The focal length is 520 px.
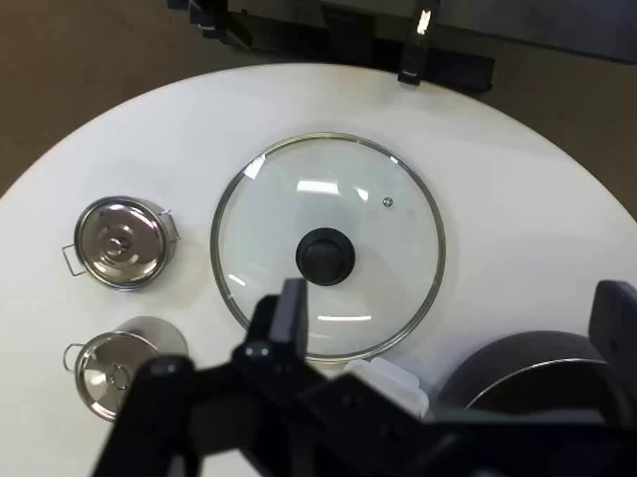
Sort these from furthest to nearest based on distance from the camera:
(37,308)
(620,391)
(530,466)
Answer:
(37,308), (620,391), (530,466)

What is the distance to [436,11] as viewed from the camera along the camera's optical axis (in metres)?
0.384

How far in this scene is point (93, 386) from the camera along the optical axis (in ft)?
1.754

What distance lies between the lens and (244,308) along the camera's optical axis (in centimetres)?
58.1

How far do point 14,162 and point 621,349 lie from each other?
151.8 centimetres

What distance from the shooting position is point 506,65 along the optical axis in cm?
120.6

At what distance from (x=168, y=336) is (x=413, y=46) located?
385 millimetres

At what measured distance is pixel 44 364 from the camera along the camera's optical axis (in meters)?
0.622

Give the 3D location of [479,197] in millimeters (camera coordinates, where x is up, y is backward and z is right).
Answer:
(43, -530, 167)

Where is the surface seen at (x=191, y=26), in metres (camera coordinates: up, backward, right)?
(0.505, -1.259, -0.300)

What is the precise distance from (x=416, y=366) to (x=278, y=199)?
237mm

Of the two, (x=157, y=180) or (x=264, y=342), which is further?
(x=157, y=180)

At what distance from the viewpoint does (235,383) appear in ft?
0.367

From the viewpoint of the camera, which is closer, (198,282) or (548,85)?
(198,282)

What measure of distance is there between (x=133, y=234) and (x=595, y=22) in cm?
46.3

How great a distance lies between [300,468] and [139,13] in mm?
1370

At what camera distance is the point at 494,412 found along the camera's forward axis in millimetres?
483

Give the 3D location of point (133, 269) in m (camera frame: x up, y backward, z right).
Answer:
(-0.032, -0.547, -0.189)

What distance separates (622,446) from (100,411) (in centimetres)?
54.3

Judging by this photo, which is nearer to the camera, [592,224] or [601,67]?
[592,224]

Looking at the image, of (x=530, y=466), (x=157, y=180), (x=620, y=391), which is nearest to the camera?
(x=530, y=466)

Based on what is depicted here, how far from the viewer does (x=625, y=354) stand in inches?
5.41

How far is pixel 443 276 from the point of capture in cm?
54.7
